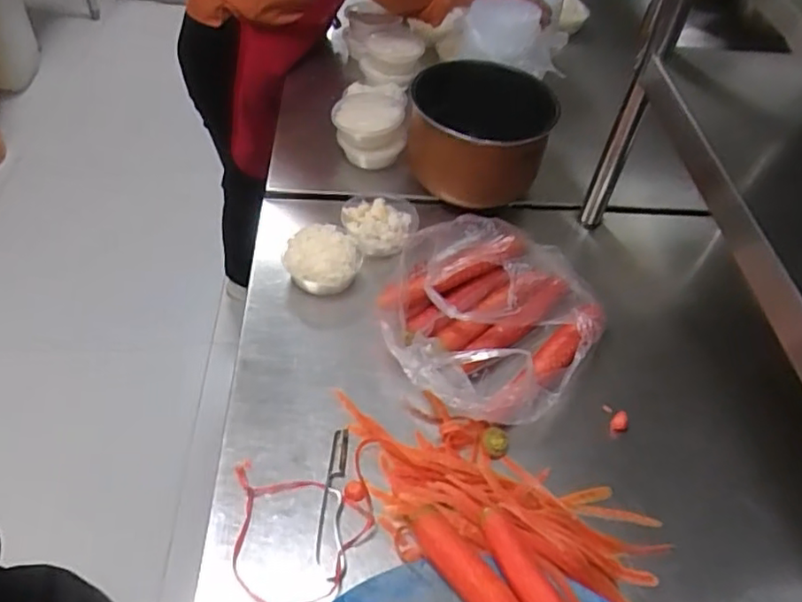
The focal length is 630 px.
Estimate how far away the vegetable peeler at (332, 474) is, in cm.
67.2
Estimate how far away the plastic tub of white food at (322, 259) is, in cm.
89.7
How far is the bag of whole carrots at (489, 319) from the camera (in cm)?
78.4
